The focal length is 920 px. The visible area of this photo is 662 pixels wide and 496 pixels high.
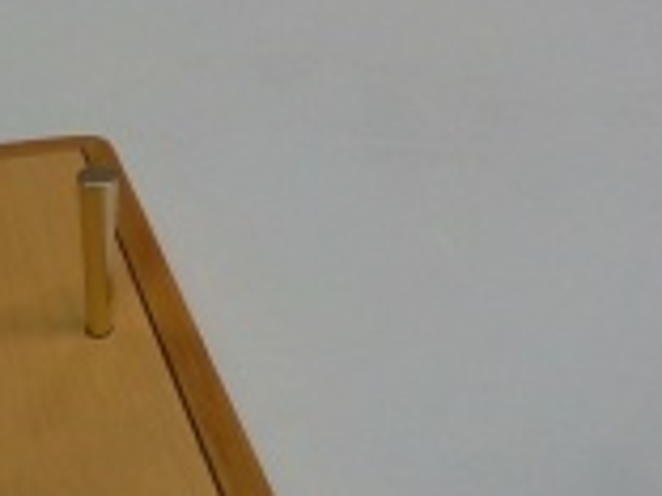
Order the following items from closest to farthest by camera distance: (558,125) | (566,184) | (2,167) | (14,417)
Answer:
(14,417), (2,167), (566,184), (558,125)

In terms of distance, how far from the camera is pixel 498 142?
0.338 m

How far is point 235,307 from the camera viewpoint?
247mm

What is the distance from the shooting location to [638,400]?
0.235 meters

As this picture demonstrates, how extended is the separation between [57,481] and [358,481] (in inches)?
2.55

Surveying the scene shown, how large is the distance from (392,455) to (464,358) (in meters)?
0.040

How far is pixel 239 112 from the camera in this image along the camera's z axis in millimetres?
335

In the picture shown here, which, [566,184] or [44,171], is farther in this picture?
[566,184]

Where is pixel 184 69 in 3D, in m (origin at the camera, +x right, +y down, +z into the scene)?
(-0.058, -0.071, 0.359)

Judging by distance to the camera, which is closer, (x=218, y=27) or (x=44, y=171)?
(x=44, y=171)

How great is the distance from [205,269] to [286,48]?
0.519ft

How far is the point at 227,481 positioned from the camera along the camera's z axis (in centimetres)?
17.7

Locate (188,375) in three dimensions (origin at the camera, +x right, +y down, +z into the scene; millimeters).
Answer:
(-31, 27, 198)

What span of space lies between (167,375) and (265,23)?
0.242m

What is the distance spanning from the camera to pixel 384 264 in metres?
0.270

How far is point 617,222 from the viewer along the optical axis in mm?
302

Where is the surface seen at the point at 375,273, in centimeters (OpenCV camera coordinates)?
(1.2, 0.7, 26.5)

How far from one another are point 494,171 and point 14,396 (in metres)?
0.187

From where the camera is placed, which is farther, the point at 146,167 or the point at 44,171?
the point at 146,167

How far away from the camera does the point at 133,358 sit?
0.660ft

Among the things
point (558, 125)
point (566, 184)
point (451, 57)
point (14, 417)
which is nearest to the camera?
point (14, 417)

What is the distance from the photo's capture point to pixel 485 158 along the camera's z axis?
325 mm

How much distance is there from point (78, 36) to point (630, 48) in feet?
0.809
